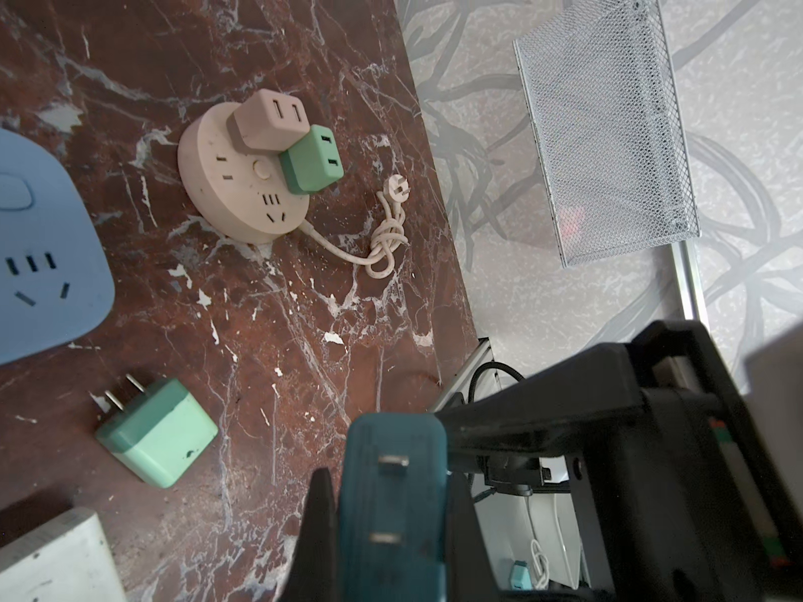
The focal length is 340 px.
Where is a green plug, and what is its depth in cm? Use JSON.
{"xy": [311, 164], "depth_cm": 28.1}
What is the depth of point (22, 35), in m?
0.19
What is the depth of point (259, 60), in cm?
33.5
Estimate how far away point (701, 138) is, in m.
0.53
